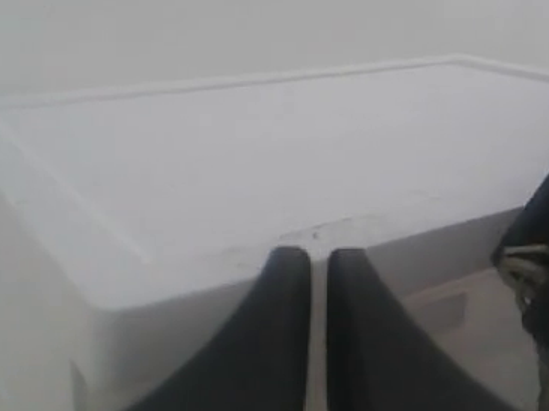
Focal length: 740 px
90 cm — is the surface at (11, 30) closer than that to the camera? Answer: yes
At what distance from the camera does the surface at (456, 248) appear? Answer: 22.3 cm
I want to know how far the surface at (389, 354) is from the camera. Answer: 8.1 cm
Estimate depth: the surface at (188, 38). Answer: 62.4 cm
